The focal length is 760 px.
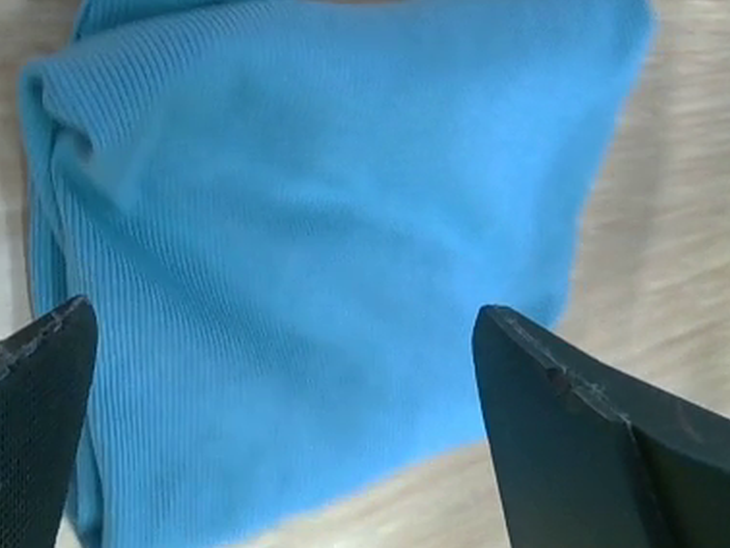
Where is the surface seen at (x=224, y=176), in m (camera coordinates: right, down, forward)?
(-0.034, -0.024, 0.181)

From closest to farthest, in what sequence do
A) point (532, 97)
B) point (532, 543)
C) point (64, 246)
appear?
point (532, 543) → point (64, 246) → point (532, 97)

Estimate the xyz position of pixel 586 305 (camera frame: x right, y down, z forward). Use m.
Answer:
(0.101, 0.014, 0.360)

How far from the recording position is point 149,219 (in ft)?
0.582

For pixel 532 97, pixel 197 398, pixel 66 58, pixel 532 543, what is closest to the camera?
pixel 532 543

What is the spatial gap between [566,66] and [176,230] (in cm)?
12.3

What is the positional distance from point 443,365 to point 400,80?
0.098 meters

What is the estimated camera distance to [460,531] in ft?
1.160

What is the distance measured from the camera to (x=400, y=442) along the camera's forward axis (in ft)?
0.784

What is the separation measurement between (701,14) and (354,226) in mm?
229

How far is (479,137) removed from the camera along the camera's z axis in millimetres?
217

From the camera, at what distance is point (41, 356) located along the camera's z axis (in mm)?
112

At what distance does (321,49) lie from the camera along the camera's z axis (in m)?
0.174

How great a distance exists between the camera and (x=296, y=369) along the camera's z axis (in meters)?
0.213

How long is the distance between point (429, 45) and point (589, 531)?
0.133 meters

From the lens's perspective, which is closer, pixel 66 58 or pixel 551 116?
pixel 66 58

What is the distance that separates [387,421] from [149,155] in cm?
11.1

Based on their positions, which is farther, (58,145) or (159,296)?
(159,296)

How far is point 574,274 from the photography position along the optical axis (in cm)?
34.4

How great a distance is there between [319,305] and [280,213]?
0.031 metres

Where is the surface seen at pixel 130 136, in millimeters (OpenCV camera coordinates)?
(-51, -30, 160)

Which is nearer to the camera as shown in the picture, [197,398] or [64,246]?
[64,246]

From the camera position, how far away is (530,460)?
118mm
